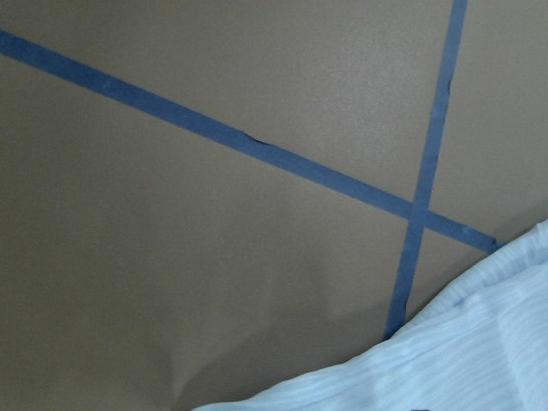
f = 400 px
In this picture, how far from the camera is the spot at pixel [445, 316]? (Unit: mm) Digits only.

190

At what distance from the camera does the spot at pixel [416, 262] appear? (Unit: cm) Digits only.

20.3

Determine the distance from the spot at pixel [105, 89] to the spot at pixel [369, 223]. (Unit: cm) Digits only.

13.6

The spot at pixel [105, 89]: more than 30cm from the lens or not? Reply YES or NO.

NO

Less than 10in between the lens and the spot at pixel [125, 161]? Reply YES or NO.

YES

